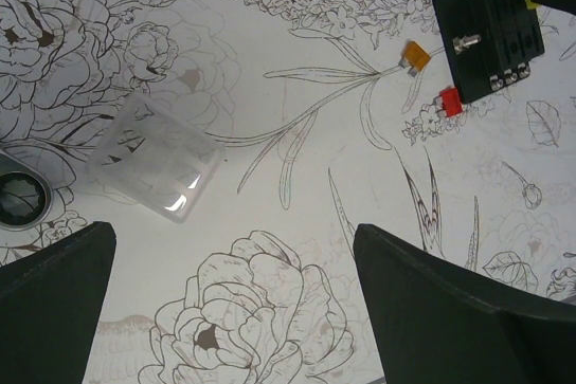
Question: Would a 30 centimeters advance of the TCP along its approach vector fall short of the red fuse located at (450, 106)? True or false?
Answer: false

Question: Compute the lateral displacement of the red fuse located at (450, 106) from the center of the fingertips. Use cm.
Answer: 16.0 right

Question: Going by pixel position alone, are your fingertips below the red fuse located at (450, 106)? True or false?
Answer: true

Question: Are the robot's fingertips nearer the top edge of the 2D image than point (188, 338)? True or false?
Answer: true

